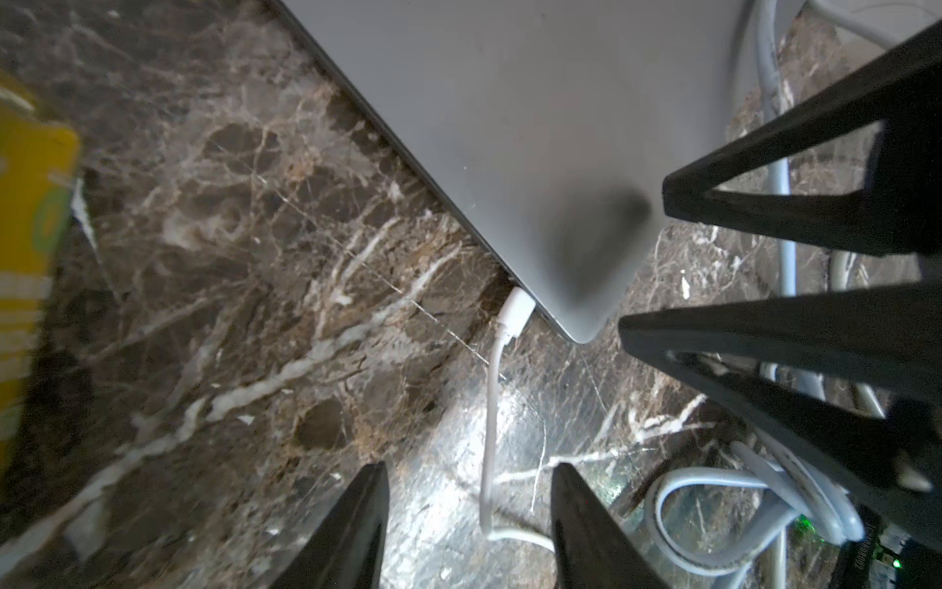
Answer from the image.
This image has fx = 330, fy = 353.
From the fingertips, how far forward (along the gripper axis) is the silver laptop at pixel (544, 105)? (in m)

0.084 m

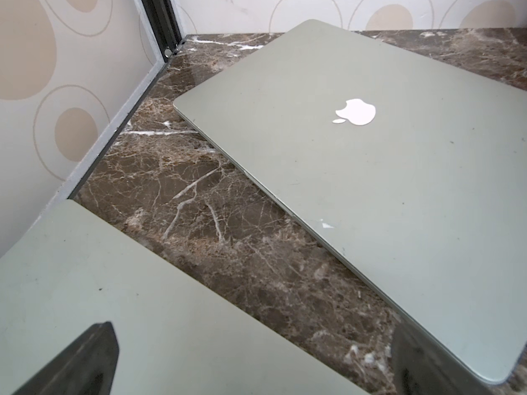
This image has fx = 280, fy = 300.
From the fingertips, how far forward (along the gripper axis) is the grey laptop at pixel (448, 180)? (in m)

0.106 m

